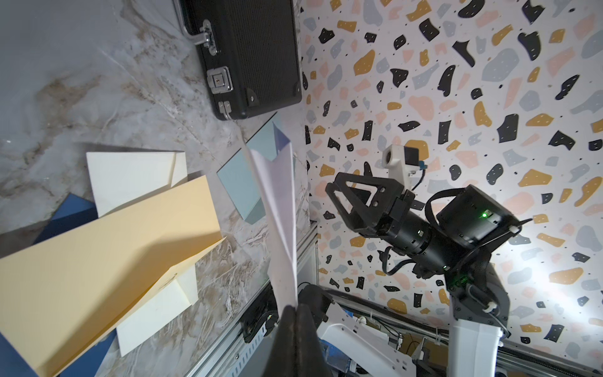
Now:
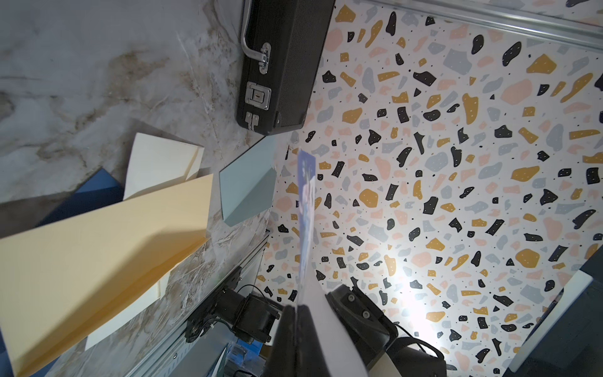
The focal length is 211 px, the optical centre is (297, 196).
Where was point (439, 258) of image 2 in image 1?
[547, 195]
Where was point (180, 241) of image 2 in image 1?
[189, 246]
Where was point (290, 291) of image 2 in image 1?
[356, 278]
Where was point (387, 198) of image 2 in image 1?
[440, 141]
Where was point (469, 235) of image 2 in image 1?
[593, 147]
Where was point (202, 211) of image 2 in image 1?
[207, 214]
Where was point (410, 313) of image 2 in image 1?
[521, 278]
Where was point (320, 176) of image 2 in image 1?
[350, 147]
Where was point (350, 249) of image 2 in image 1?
hidden
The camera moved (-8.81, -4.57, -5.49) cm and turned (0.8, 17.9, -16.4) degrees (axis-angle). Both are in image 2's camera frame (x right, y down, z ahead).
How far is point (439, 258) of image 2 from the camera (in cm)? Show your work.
In image 1: (547, 195)
Lens distortion: small
Without the rotation = (547, 195) rotated by (-0.8, -17.9, 16.4) degrees = (422, 244)
Parallax in x = 422 − 439 = -17 px
Pixels from centre = 422 − 297 = 125 px
Depth = (focal length × move right − pixels from centre × move ahead) / parallax = (211 × (-8.81) − 125 × (-5.49)) / (-17) = (-1858.91 − (-686.25)) / (-17) = -1172.66 / (-17) = 69.0 cm
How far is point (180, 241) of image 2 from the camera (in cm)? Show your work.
In image 1: (189, 246)
Lens distortion: small
Without the rotation = (189, 246) rotated by (-0.8, -17.9, 16.4) degrees = (72, 210)
Parallax in x = 72 − 180 = -108 px
Pixels from centre = 72 − 297 = -225 px
Depth = (focal length × move right − pixels from centre × move ahead) / parallax = (211 × (-8.81) − (-225) × (-5.49)) / (-108) = (-1858.91 − 1235.25) / (-108) = -3094.16 / (-108) = 28.6 cm
